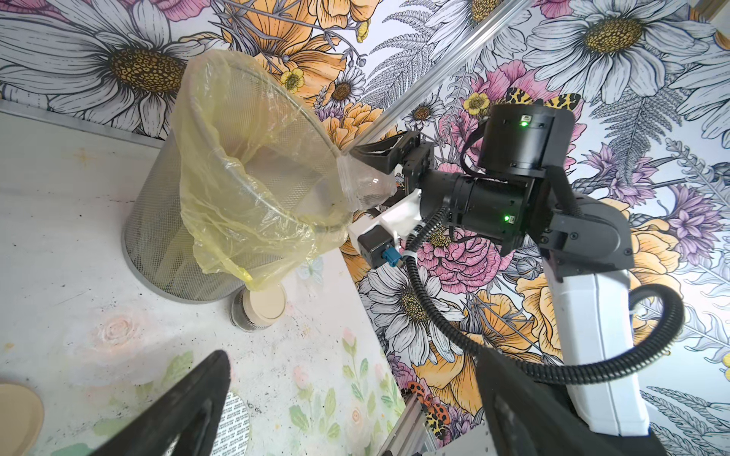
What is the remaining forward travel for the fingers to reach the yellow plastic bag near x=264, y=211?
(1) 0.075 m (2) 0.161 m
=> (2) 0.161 m
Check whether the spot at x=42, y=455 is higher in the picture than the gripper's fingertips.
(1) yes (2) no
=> (2) no
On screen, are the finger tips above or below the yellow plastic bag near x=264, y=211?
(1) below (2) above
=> (1) below
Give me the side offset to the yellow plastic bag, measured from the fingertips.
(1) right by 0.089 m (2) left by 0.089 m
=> (2) left by 0.089 m
